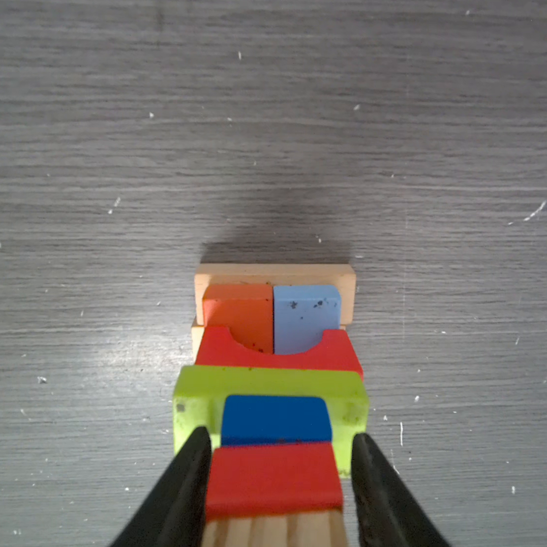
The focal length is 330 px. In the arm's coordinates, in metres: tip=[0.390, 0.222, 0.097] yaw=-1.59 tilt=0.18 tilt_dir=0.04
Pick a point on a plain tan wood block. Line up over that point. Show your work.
Plain tan wood block: at (278, 274)
Going straight down, the gripper lands at: (282, 447)
Offset right in the image: about -0.002 m
Offset up in the image: about 0.024 m
Image right, in the arm's axes = (cos(yaw), sin(yaw)) = (cos(-1.59), sin(-1.59)) = (-0.019, -1.000)
Image up, in the arm's axes = (-sin(yaw), cos(yaw)) = (1.000, -0.019)
Move = offset right * image right + offset up * image up = -0.002 * (-0.019, -1.000) + 0.024 * (1.000, -0.019) = (0.024, 0.002) m
Target = tip + move = (0.390, 0.222) + (0.024, 0.002) = (0.414, 0.224) m
Length of the move = sqrt(0.024^2 + 0.002^2) = 0.024 m
Already lined up (within 0.02 m)? 0.024 >= 0.02, so no
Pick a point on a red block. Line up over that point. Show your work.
Red block: at (261, 479)
Going straight down, the gripper lands at: (282, 447)
Offset right in the image: about -0.004 m
Offset up in the image: about 0.007 m (as if seen from straight overhead; perspective puts the point's pixel below the landing spot)
Image right, in the arm's axes = (cos(yaw), sin(yaw)) = (cos(-1.59), sin(-1.59)) = (-0.019, -1.000)
Image up, in the arm's axes = (-sin(yaw), cos(yaw)) = (1.000, -0.019)
Move = offset right * image right + offset up * image up = -0.004 * (-0.019, -1.000) + 0.007 * (1.000, -0.019) = (0.007, 0.004) m
Target = tip + move = (0.390, 0.222) + (0.007, 0.004) = (0.397, 0.226) m
Length of the move = sqrt(0.007^2 + 0.004^2) = 0.008 m
Already lined up (within 0.02 m)? 0.008 < 0.02, so yes
